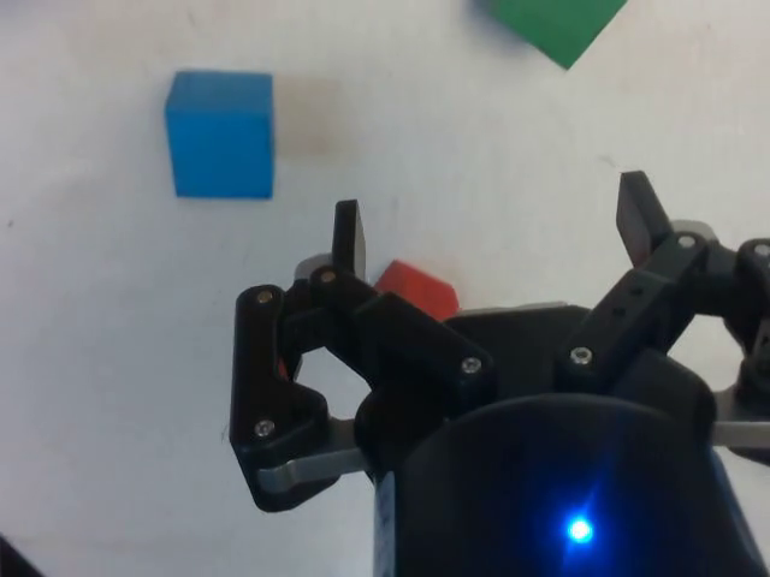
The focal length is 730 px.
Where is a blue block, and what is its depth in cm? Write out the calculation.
Position in the image: (218, 111)
Endpoints: (219, 71), (219, 197)
Size in pixels = 197 − 71 = 126 px
Actual size ≈ 6.7 cm
Depth = focal length × actual size / size in pixels = 730 × 6.7 / 126 = 38.8 cm
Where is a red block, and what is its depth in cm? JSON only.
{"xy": [421, 289], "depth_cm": 47.6}
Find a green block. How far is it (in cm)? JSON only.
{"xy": [562, 27], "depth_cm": 33.6}
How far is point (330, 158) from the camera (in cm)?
43.0
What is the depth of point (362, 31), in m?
0.384
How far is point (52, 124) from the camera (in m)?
0.400
